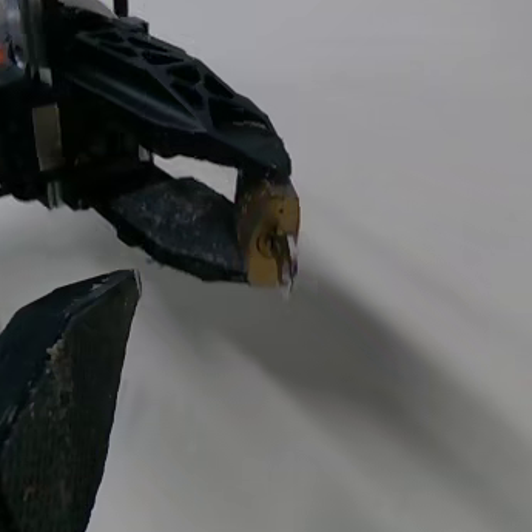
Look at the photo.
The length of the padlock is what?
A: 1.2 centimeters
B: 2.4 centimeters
B
